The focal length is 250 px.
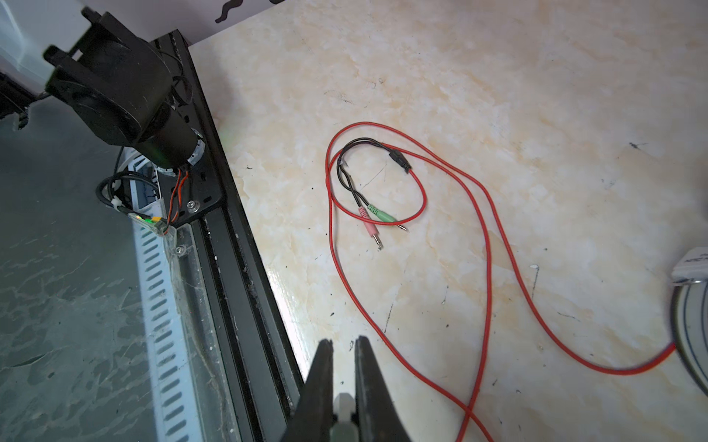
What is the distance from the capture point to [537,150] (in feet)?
0.925

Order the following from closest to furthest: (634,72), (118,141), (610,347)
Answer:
1. (610,347)
2. (118,141)
3. (634,72)

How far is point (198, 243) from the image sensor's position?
29.1 centimetres

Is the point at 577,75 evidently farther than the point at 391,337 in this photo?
Yes

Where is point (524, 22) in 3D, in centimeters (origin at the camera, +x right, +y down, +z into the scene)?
(26.9, -25.9, 36.7)

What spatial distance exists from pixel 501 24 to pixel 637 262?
1.109 ft

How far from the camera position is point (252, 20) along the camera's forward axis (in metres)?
0.469

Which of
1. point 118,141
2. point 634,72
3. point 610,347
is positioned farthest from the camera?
point 634,72

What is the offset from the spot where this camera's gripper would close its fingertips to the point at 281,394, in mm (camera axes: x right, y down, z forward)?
(-55, 105, 128)

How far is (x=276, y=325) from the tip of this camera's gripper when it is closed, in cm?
17.3

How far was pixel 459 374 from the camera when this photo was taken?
209 mm

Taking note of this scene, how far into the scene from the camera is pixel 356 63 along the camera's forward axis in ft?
1.247

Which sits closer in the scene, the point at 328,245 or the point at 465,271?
the point at 465,271

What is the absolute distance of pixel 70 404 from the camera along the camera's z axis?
23.8 centimetres

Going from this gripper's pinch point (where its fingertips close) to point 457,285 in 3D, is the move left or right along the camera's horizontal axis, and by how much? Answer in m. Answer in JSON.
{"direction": "right", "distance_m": 0.110}

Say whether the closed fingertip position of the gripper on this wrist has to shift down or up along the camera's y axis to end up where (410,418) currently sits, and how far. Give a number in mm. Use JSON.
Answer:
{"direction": "down", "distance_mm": 109}

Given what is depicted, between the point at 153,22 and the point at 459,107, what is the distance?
57.3 centimetres

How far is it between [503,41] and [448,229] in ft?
0.951

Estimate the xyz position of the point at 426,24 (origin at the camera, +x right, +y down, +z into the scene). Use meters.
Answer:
(0.132, -0.276, 0.395)

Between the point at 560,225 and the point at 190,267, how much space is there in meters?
0.390

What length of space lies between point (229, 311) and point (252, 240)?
0.074 m

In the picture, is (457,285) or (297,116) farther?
(297,116)

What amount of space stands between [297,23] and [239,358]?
0.490 meters

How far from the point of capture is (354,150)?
31.7 centimetres

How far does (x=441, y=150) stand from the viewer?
11.77 inches

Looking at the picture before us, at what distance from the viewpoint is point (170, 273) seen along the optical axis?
0.903 feet

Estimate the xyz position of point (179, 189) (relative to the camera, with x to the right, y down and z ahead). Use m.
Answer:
(-0.194, -0.022, 0.294)
